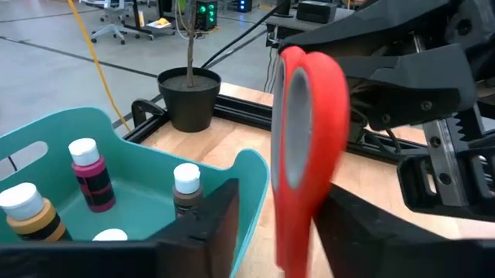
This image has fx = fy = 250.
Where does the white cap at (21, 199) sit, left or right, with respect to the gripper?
left
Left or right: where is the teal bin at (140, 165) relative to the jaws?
left
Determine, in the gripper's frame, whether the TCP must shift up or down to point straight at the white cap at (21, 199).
down
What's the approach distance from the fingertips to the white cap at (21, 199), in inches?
3.6 in
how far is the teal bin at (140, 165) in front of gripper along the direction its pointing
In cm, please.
21.9 cm
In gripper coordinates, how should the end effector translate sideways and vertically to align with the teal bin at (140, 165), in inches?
6.4 in to the left, 3.8 in down
